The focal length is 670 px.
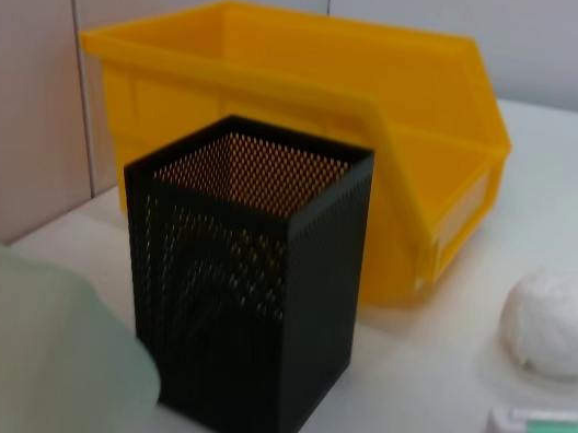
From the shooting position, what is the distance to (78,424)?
0.24 meters

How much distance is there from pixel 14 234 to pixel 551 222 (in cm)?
34.6

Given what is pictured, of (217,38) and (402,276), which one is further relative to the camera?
(217,38)

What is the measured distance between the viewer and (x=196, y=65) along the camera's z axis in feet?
1.11

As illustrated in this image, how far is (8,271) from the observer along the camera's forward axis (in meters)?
0.28

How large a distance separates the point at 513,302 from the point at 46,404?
0.21 meters

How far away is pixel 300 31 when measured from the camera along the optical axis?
44.1cm

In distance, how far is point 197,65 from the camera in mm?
337

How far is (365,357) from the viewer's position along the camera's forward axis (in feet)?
1.07

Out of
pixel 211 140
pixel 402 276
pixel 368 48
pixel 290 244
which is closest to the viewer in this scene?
pixel 290 244

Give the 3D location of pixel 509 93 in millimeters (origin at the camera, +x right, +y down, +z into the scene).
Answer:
(233, -131, 713)

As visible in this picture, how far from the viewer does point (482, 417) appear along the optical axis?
29.6 centimetres

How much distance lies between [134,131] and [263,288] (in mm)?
188

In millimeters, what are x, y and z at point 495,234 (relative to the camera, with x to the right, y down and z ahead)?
(134, 12, 440)

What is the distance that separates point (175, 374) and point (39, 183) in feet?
0.62

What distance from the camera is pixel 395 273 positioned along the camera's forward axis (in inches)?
12.86

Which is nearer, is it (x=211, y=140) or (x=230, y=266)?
(x=230, y=266)

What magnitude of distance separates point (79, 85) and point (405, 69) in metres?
0.20

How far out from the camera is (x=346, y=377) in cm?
31.3

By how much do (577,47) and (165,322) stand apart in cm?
56.6

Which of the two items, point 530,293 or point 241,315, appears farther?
point 530,293

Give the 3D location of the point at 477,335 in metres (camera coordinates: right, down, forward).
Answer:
(0.096, 0.061, 0.346)

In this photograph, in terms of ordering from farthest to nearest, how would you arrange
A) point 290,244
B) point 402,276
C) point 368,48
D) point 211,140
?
point 368,48
point 402,276
point 211,140
point 290,244
